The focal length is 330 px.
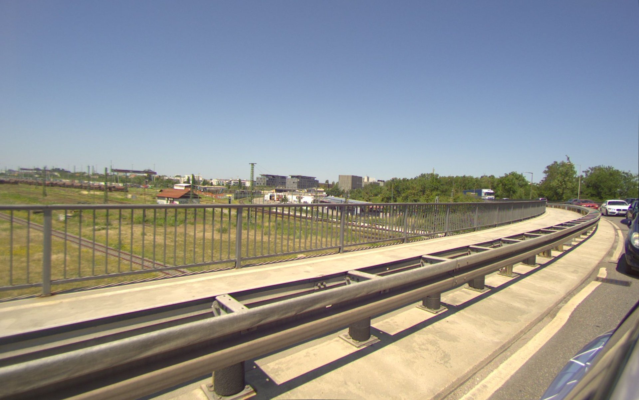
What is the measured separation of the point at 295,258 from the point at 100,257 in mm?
23779

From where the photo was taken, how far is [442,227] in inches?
381

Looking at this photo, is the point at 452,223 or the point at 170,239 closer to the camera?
the point at 452,223

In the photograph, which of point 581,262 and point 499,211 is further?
point 499,211

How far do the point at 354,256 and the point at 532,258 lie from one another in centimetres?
4067

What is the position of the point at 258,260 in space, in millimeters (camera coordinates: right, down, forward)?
(-7144, 7795, 41617)

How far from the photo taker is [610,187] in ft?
219

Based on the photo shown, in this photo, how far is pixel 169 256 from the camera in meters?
42.5

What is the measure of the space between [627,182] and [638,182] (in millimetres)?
2825

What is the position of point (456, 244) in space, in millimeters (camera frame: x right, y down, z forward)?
(3573, 1185, 8377)

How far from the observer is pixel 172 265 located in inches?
1531

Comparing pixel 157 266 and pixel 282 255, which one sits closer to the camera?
pixel 157 266

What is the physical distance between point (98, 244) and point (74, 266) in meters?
17.1

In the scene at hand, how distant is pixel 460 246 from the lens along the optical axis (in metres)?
8.25

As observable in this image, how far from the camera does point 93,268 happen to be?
3472 cm

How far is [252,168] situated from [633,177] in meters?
78.5

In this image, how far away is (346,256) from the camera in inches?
1837

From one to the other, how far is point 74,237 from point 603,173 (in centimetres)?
10109

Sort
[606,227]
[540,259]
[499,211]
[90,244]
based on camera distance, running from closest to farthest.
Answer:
[540,259], [499,211], [606,227], [90,244]

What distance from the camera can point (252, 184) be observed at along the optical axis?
74.1 metres

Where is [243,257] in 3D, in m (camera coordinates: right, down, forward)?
(-9.42, 7.70, 43.40)

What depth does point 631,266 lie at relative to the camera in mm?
6545

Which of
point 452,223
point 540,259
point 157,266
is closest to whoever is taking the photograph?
point 540,259
